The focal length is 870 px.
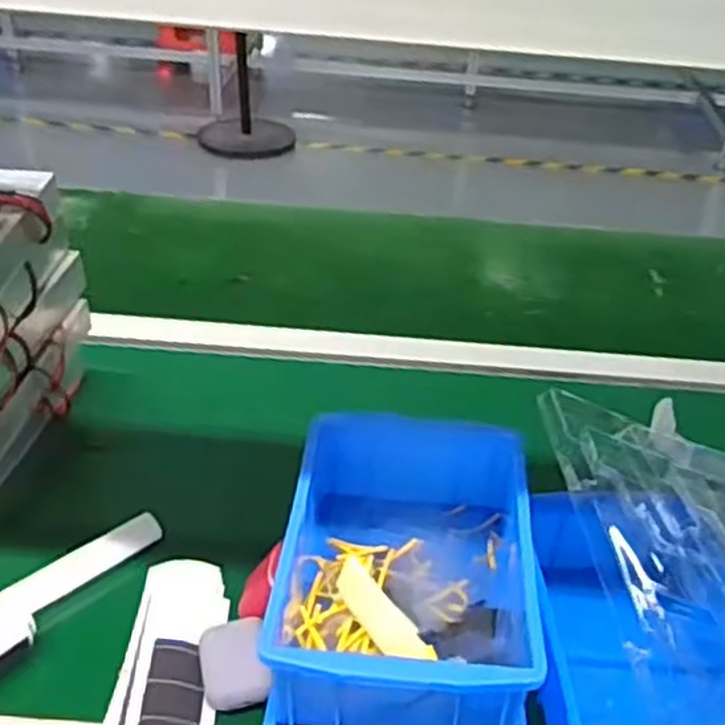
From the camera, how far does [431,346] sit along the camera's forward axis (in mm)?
940

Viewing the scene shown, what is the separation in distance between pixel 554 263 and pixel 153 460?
579mm

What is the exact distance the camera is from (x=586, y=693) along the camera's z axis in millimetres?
532

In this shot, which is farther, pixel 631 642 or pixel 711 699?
pixel 631 642

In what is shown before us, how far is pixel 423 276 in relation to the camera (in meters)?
1.043

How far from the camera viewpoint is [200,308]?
95.8 centimetres

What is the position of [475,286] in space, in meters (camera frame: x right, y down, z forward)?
(0.134, -0.087, 1.026)

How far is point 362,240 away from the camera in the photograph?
1.117 m

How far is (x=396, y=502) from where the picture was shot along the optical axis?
568 mm

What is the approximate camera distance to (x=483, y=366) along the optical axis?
901mm

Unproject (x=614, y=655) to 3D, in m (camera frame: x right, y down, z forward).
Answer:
(0.161, 0.187, 0.533)

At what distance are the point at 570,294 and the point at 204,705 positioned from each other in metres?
0.666

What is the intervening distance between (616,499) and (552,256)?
0.574m

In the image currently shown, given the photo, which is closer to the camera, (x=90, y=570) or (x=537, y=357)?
(x=90, y=570)

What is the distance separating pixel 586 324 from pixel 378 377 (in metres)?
0.240

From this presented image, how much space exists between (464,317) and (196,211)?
40.1cm

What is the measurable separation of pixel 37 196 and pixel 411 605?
43.8 cm

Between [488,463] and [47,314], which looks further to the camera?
[47,314]

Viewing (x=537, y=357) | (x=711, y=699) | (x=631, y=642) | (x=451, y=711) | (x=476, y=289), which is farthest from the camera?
(x=476, y=289)

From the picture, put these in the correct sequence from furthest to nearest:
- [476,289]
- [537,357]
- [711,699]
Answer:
[476,289], [537,357], [711,699]

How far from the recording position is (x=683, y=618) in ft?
1.664

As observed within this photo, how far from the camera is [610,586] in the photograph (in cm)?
55.2

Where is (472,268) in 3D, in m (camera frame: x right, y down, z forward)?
(0.135, -0.112, 1.061)
